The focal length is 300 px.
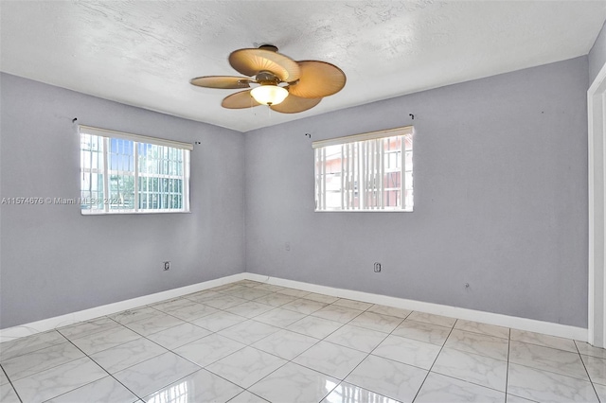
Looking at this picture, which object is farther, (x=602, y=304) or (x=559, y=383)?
(x=602, y=304)

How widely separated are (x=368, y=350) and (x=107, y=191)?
3244mm

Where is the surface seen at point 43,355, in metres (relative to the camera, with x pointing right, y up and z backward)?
(-2.13, -1.26, -2.46)

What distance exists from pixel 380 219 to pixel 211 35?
261cm

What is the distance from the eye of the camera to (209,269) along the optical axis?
4.54 meters

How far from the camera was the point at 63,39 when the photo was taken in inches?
88.2

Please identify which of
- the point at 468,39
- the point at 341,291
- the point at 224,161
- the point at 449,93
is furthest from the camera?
the point at 224,161

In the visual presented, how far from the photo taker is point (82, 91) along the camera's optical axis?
3.24 meters

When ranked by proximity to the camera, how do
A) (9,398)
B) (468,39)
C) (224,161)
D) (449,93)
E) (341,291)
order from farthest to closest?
(224,161), (341,291), (449,93), (468,39), (9,398)

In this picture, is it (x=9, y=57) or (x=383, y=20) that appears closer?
(x=383, y=20)

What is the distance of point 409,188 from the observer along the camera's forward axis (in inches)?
137

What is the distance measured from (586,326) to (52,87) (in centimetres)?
549

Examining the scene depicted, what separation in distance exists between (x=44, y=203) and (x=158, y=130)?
1528mm

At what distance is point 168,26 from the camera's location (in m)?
2.11

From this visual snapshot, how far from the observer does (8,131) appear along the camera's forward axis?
2799 millimetres

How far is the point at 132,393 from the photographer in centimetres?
193

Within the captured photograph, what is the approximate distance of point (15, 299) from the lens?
2.80m

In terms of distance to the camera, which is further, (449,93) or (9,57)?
(449,93)

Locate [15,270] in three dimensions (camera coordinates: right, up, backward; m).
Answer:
(-2.69, -0.64, -2.81)

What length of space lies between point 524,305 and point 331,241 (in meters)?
2.16

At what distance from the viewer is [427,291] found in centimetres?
333

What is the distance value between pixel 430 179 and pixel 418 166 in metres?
0.20

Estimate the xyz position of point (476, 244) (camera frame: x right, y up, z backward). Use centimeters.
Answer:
(177, -44, -306)
